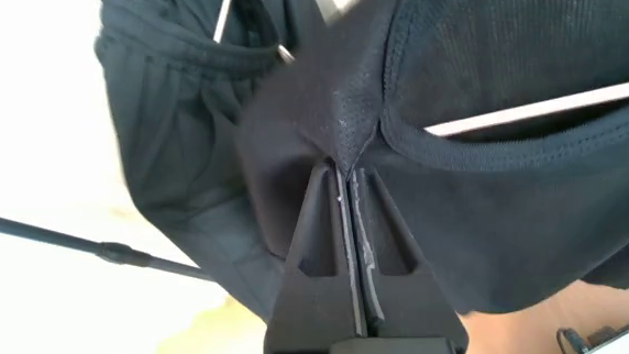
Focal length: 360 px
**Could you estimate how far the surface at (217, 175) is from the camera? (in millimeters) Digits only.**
350

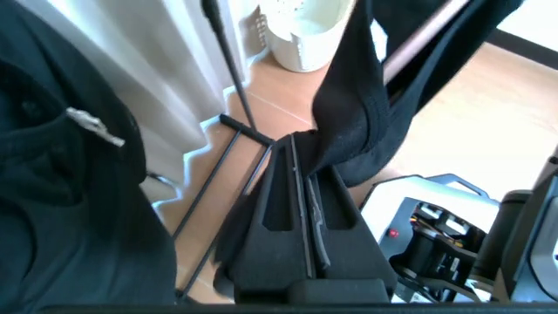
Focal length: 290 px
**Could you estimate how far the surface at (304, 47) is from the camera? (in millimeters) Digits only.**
1130

